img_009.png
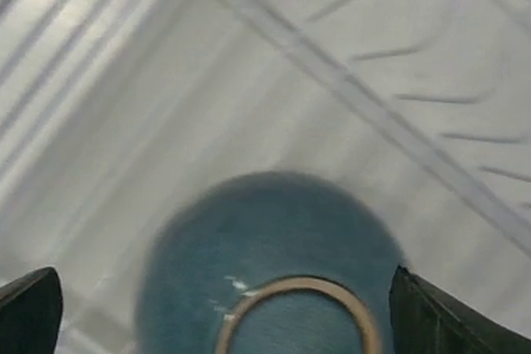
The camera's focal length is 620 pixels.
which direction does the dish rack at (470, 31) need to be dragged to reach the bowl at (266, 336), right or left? Left.
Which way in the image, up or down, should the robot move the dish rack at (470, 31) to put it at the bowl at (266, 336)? Down.
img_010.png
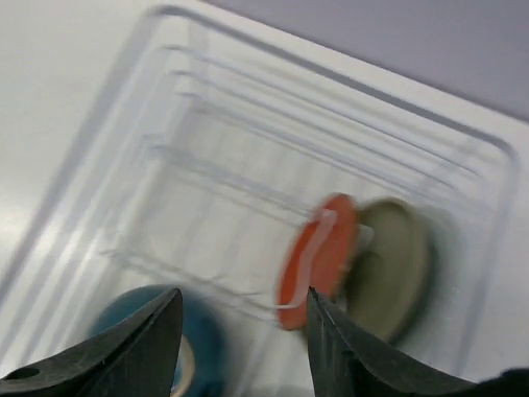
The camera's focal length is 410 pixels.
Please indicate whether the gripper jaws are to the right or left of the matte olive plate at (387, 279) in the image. Left.
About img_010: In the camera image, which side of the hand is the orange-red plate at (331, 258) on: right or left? Right.
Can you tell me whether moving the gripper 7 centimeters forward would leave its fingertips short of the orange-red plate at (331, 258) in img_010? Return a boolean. True
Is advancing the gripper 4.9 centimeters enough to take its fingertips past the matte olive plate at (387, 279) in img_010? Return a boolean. False
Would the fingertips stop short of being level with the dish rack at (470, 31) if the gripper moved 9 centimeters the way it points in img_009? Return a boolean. True
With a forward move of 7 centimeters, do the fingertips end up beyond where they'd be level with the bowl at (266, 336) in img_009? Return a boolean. True
